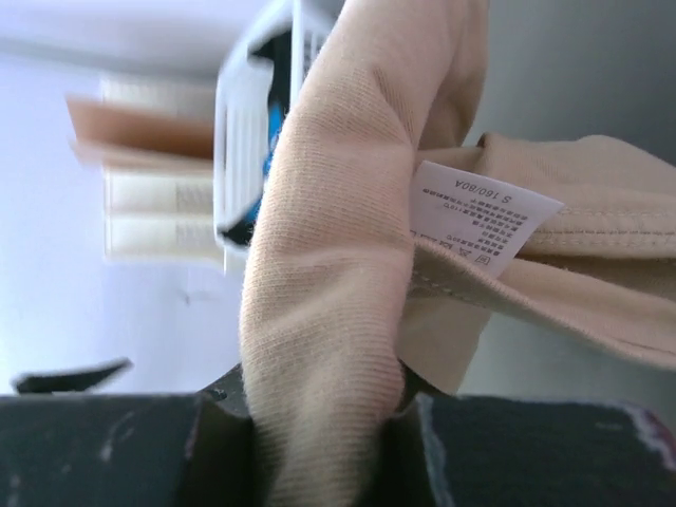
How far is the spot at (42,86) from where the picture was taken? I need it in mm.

743 millimeters.

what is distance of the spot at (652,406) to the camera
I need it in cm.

20.6 centimeters.

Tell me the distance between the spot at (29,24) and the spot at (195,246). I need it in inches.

18.7 inches.

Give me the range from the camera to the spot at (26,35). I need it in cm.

71.9 centimeters.

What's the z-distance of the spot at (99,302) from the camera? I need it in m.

0.855 meters.

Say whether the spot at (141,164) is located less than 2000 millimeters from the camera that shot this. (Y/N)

Y.

